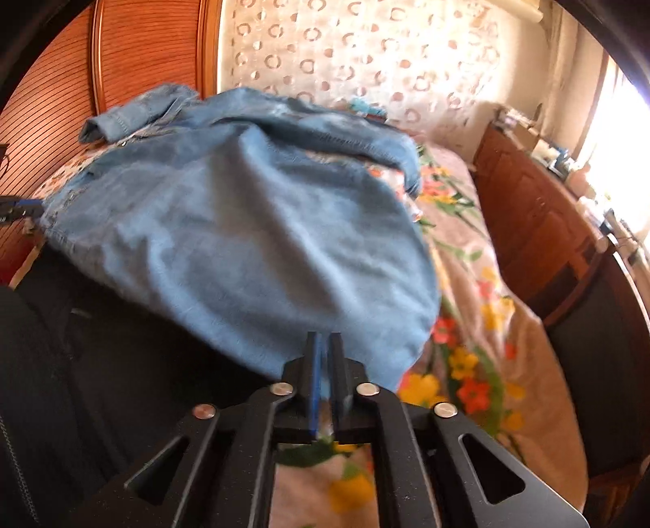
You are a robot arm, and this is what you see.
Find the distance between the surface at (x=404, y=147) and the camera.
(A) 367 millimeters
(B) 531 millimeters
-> A
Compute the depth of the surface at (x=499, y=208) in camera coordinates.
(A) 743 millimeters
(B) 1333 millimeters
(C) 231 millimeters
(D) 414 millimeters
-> B
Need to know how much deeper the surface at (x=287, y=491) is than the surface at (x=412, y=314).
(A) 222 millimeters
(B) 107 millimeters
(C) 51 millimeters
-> C
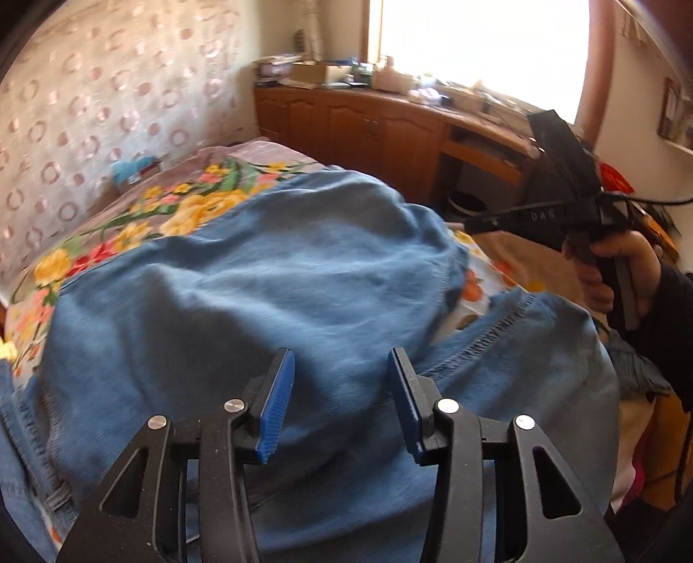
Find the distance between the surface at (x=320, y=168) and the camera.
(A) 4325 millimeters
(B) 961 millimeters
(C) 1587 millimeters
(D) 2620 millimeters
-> B
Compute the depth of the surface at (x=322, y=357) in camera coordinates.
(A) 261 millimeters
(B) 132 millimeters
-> B
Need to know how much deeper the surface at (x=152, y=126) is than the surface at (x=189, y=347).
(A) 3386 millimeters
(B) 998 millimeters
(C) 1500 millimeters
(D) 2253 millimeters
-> B
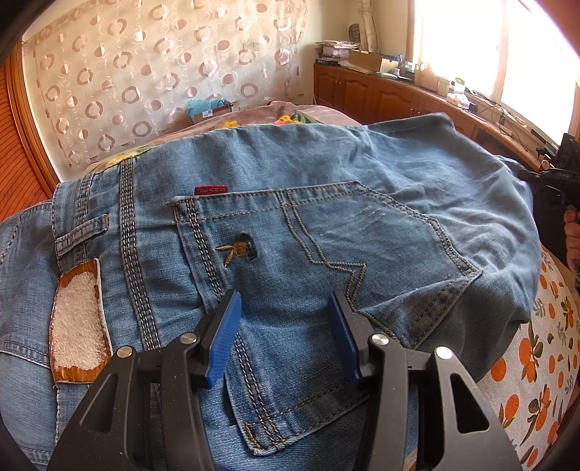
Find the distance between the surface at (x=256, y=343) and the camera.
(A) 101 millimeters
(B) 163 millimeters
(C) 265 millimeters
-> A
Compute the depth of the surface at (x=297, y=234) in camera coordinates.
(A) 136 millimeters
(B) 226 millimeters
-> A
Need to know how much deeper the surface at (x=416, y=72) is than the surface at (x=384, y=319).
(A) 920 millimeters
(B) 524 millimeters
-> A
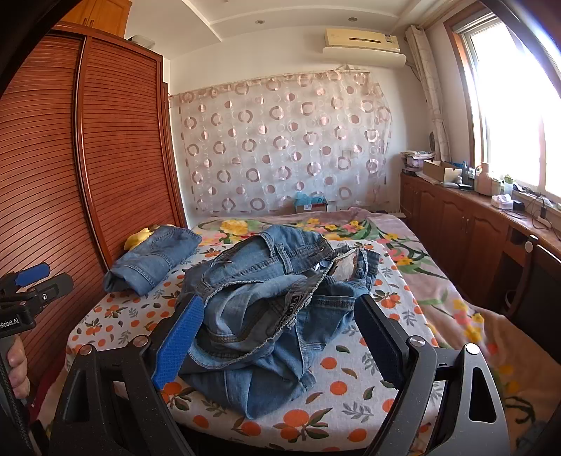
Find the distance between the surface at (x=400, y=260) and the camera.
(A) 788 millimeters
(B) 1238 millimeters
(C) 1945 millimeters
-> A
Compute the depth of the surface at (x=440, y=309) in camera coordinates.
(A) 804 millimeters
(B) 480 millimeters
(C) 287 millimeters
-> B
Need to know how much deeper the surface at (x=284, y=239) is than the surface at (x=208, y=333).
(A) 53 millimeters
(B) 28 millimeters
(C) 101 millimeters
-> C
